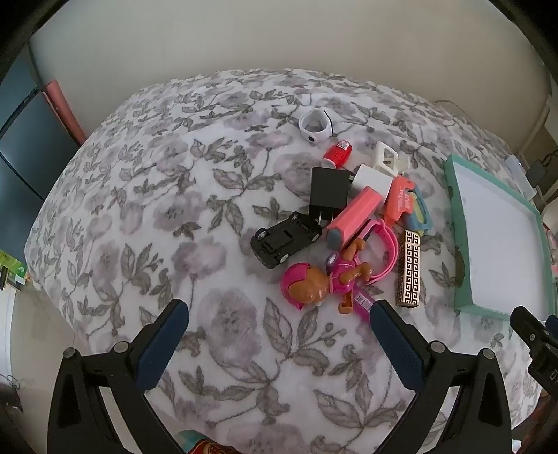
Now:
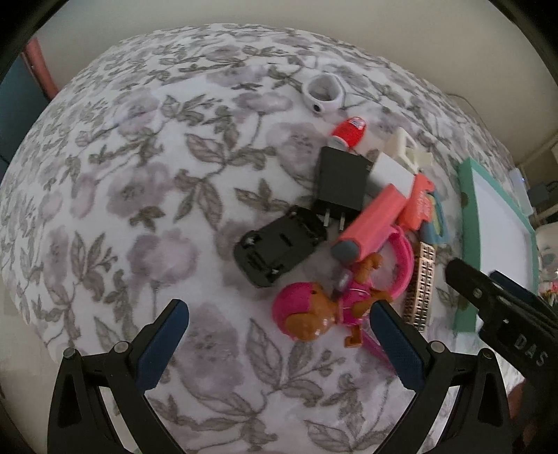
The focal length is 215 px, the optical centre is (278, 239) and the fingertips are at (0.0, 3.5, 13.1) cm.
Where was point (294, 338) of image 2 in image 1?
[300, 310]
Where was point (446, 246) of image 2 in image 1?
[435, 234]
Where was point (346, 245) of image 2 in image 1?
[332, 233]
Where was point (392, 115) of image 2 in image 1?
[376, 133]
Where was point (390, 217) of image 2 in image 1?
[367, 210]
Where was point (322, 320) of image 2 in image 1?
[318, 291]
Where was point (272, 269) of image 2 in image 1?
[278, 253]
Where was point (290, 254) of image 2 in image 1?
[292, 244]
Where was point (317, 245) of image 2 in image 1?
[313, 238]
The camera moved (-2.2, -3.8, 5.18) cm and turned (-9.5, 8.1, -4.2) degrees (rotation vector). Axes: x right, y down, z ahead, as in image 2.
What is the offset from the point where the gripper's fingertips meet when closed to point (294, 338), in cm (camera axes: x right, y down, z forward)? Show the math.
In image 1: (300, 310)
Lens distortion: small
With the camera's turn undone = (300, 310) rotated by (9.5, -8.1, 4.2) degrees = (265, 272)
Parallax in y = 272 - 338 = -66 px
Pixels from centre = 272 - 239 = 33 px
Depth = (focal length · move down - pixels from centre · move ahead) / parallax = (215 · (-3.8) - 33 · 5.18) / (-66) = (-817 - 170.94) / (-66) = -987.94 / (-66) = 15.0 cm
Right of the camera ≈ 1.2 cm
Down from the camera ≈ 7.4 cm
From the fingertips = (right, down, depth) - fingertips = (1.2, 7.4, 15.0) - (0.0, 3.5, 13.1) = (1.2, 3.9, 1.9) cm
If I closed now, would that point be between the fingertips? no
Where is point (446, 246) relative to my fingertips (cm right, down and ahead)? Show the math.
In image 1: (435, 234)
Lens distortion: too large to triangulate
Depth ≈ 18.2 cm
Right of the camera ≈ 18.4 cm
Down from the camera ≈ 0.7 cm
From the fingertips = (right, down, depth) - fingertips = (18.4, 0.7, 18.2) - (0.0, 3.5, 13.1) = (18.4, -2.8, 5.1) cm
If I closed now, would that point be between the fingertips? no
